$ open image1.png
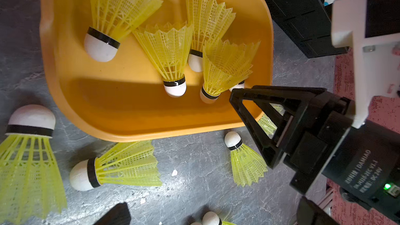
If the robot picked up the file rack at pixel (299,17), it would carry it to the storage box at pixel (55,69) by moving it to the left in the frame.
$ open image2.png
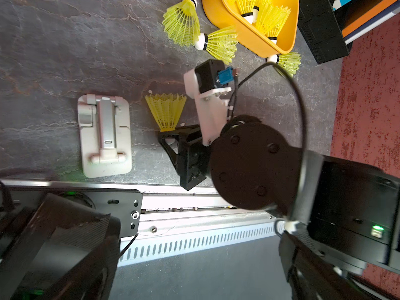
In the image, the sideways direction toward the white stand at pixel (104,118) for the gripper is left.
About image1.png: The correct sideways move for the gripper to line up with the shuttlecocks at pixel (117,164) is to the left.
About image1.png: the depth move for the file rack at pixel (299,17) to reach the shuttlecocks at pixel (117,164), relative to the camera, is closer
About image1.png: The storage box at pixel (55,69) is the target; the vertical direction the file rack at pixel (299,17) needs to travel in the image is down.
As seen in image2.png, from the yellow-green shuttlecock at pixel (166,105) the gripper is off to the right.
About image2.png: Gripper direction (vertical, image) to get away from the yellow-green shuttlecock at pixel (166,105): down.
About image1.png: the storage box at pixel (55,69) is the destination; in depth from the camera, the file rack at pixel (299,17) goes closer
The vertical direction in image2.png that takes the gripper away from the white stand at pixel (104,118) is down.
